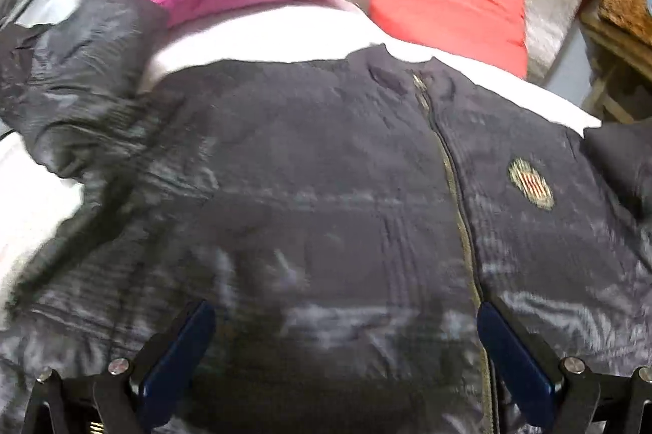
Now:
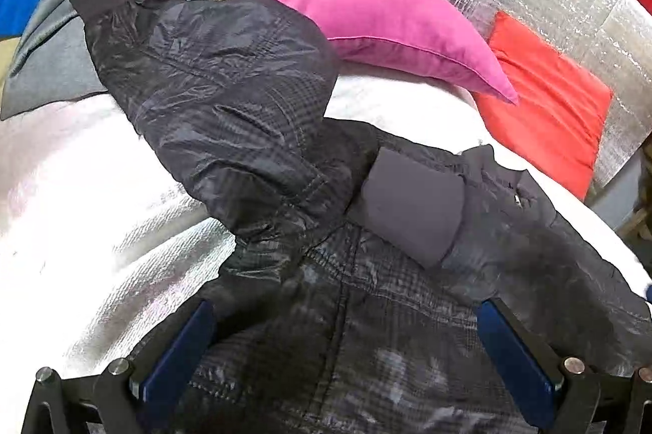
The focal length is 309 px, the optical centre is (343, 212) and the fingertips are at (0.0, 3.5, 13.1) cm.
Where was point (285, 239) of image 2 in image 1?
[103, 169]
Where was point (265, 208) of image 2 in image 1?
[84, 147]
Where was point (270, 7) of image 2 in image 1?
out of view
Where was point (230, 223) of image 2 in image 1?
[56, 169]
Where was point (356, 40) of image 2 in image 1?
out of view
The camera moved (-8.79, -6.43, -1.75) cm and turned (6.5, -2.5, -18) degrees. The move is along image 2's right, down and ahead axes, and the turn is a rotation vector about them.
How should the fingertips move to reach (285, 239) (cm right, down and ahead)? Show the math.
Same point in image 1: (103, 169)
Lens distortion: too large to triangulate
Estimated depth ≈ 16.4 cm
Right of the camera = (x − centre x) × depth ÷ focal length = (285 − 343) × 16.4 ÷ 309 = -3.1 cm
Down from the camera = (y − centre y) × depth ÷ focal length = (239 − 212) × 16.4 ÷ 309 = 1.4 cm
From the fingertips = (right, down, depth) − fingertips = (-3.1, 1.4, 16.4) − (0.0, 3.5, 13.1) = (-3.1, -2.1, 3.3) cm
Would closing now pinch that exact spot? no
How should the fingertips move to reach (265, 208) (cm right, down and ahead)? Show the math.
Same point in image 1: (84, 147)
Lens distortion: too large to triangulate
Estimated depth ≈ 15.9 cm
Right of the camera = (x − centre x) × depth ÷ focal length = (265 − 343) × 15.9 ÷ 309 = -4.0 cm
Down from the camera = (y − centre y) × depth ÷ focal length = (208 − 212) × 15.9 ÷ 309 = -0.2 cm
From the fingertips = (right, down, depth) − fingertips = (-4.0, -0.2, 15.9) − (0.0, 3.5, 13.1) = (-4.0, -3.7, 2.8) cm
Would closing now pinch that exact spot? no
